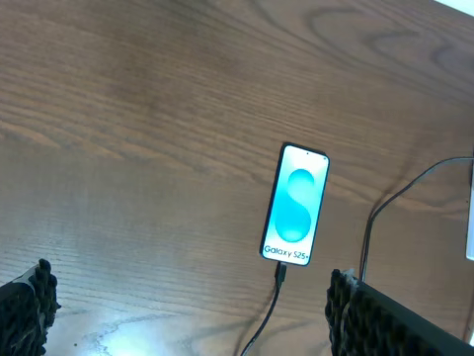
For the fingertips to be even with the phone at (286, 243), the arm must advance 284 mm.
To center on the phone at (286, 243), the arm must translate right.
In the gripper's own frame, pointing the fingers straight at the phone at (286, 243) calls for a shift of 126 mm right and 200 mm down.
